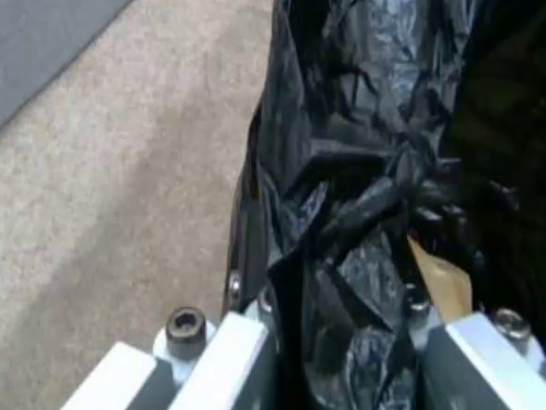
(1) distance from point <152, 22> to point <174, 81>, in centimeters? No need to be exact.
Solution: I'd say 8 centimeters.
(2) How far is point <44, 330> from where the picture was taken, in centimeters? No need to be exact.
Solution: Close to 40 centimeters.
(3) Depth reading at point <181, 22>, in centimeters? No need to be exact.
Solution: 59 centimeters, roughly.
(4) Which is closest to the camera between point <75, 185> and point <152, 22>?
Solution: Point <75, 185> sits closer.
